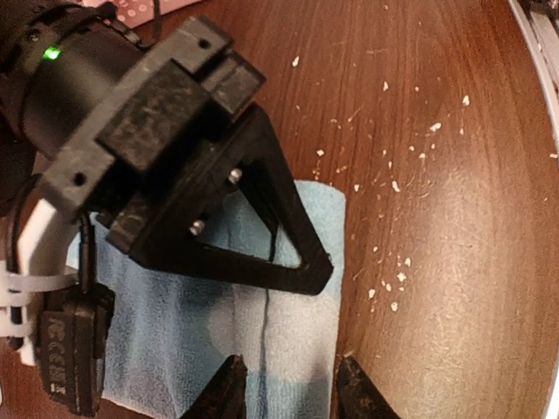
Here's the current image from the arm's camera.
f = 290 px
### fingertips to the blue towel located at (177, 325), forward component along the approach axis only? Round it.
4 cm forward.

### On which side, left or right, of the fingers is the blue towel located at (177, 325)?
The blue towel located at (177, 325)? left.

